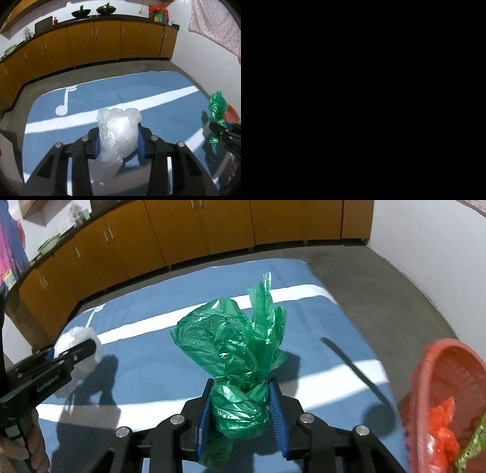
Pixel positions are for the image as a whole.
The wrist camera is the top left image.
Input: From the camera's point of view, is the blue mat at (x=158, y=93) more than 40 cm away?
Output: no
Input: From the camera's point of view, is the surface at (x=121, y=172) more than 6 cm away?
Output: yes
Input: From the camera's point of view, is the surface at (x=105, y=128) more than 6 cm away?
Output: yes
